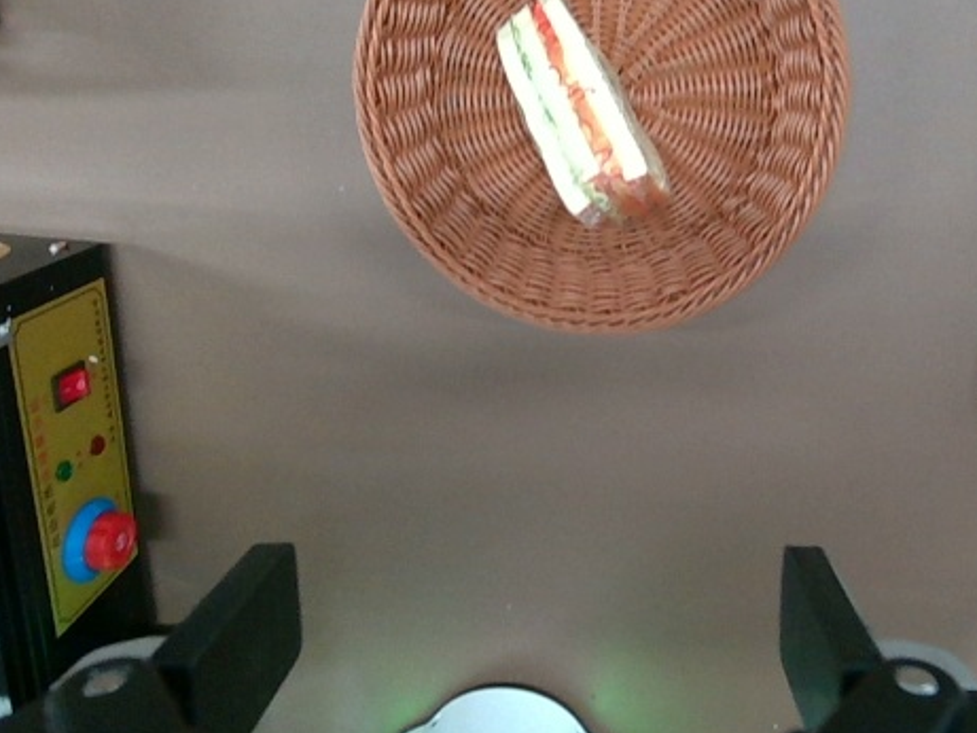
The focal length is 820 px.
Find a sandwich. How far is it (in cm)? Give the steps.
Location: (598, 157)
Edge pixels: (531, 132), (620, 88)
Apparent size = sqrt((620 - 531)**2 + (132 - 88)**2) = 99 px
True size ~ 5.6 cm
Distance = focal length * true size / apparent size = 820 * 5.6 / 99 = 46.4 cm
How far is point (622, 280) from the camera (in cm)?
54.9
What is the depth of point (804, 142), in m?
0.502
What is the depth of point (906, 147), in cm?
54.3
